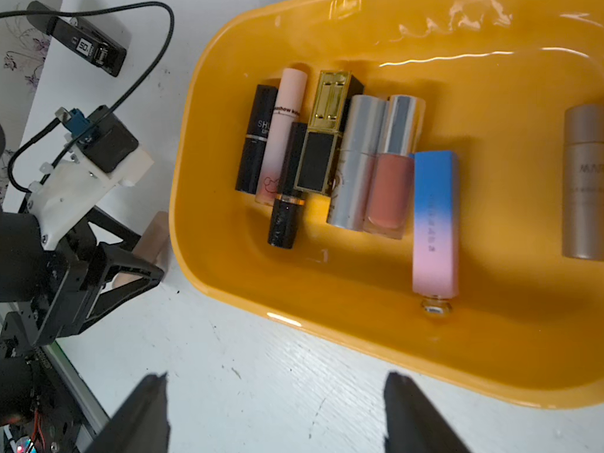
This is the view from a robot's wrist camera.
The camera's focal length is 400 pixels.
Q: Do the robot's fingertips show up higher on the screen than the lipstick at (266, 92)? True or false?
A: false
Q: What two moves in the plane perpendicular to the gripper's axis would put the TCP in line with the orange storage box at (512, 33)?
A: 12.4 cm right; 5.6 cm up
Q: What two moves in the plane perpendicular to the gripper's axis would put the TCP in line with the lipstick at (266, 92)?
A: 0.3 cm left; 0.8 cm up
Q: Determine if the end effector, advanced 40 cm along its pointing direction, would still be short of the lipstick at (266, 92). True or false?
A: false
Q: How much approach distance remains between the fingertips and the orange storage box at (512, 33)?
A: 15.0 cm
